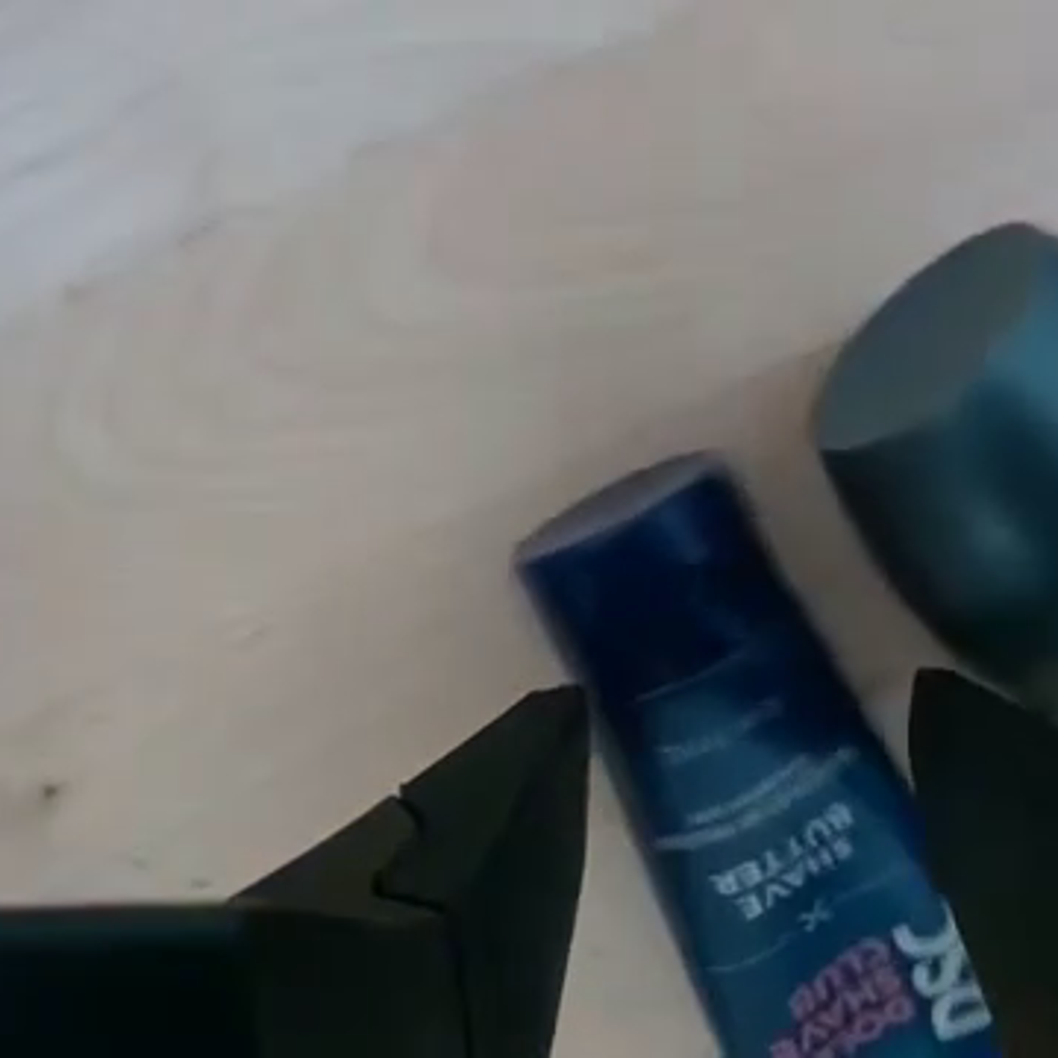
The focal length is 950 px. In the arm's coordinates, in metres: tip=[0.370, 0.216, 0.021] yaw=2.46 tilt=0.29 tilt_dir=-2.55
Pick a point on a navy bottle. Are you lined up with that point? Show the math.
Navy bottle: pixel (724, 747)
Going straight down, the gripper lands at: (744, 702)
Error right in the image ≈ -0.002 m
Error up in the image ≈ -0.005 m
Image right, in the arm's axes = (cos(yaw), sin(yaw)) = (cos(2.46), sin(2.46)) = (-0.777, 0.630)
Image up, in the arm's axes = (-sin(yaw), cos(yaw)) = (-0.630, -0.777)
Move = error right × image right + error up × image up = -0.002 × (-0.777, 0.630) + (-0.005) × (-0.630, -0.777) = (0.005, 0.003) m
Goal = tip + move = (0.370, 0.216) + (0.005, 0.003) = (0.375, 0.219) m
Distance to move = √(0.005² + 0.003²) = 0.006 m
Lined up (within 0.02 m)? 0.006 < 0.02, so yes
